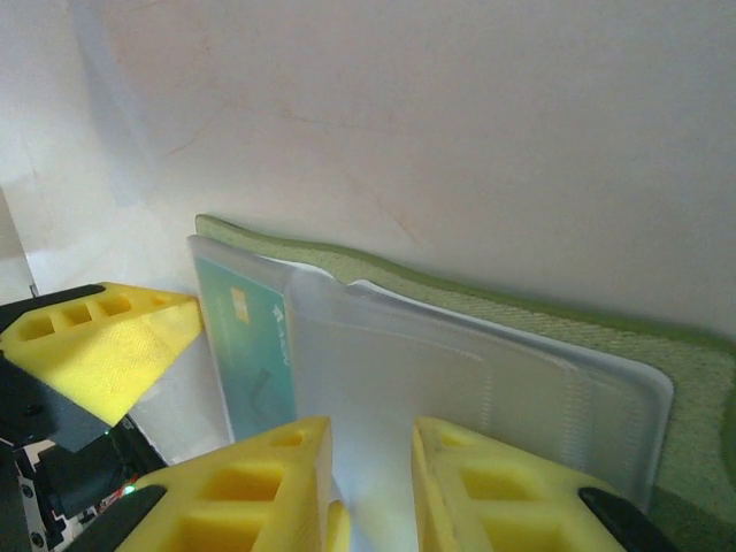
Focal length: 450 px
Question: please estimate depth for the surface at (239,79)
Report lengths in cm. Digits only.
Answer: 12.3

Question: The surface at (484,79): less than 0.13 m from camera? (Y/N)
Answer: Y

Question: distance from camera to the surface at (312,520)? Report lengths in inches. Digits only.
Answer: 2.8

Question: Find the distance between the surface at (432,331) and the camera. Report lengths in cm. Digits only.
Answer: 9.6

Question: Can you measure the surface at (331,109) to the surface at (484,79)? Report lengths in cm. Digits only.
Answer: 3.9

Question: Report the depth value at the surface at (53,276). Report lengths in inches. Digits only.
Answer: 17.5

